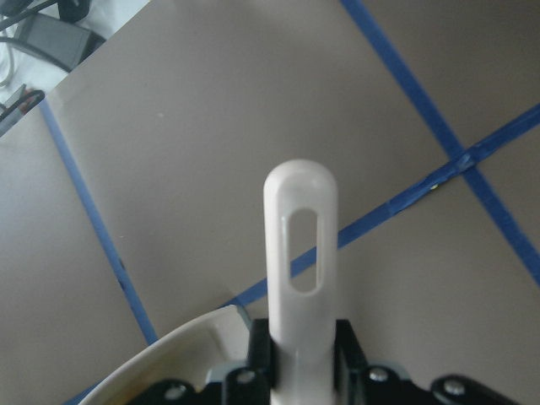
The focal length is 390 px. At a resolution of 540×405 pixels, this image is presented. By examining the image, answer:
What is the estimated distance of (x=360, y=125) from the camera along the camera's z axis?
255 mm

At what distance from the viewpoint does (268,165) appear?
27.3 cm

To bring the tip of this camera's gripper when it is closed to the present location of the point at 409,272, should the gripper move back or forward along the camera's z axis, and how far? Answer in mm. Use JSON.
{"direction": "forward", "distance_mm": 80}

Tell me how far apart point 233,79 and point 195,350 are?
19.8 centimetres

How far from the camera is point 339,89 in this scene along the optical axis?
261mm

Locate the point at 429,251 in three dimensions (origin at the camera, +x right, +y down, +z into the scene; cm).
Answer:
(9.6, 2.9, 23.8)

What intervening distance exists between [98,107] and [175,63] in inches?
3.03

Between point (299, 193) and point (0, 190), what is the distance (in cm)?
33.0

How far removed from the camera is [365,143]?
0.831 ft

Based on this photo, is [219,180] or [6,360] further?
[6,360]

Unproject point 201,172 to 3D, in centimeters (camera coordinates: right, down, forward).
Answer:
(-5.2, -2.3, 28.9)

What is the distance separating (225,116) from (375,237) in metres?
0.136

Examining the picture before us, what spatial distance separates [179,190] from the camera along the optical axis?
0.964ft

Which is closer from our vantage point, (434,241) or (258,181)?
(434,241)

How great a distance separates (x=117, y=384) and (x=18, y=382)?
10.7cm

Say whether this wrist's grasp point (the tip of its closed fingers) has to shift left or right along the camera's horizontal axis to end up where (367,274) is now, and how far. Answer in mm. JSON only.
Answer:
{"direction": "right", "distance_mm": 49}

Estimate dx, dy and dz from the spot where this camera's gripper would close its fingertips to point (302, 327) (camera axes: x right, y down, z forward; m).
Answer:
(-0.001, -0.014, -0.021)

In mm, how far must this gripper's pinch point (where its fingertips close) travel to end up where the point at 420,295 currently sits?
110

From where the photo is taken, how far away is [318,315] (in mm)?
140

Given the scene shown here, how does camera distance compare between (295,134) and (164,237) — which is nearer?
(295,134)

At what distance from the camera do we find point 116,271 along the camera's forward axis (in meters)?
0.307

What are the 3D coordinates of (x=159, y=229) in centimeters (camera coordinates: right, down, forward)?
(-8.5, 1.9, 29.7)

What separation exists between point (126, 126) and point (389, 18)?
20.9 cm

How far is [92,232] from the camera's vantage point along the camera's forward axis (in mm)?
316

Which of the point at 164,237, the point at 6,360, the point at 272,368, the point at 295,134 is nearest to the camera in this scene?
the point at 272,368

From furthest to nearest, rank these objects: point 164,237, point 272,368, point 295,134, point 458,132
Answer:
point 164,237 → point 295,134 → point 458,132 → point 272,368

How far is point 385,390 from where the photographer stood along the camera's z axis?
10.6cm
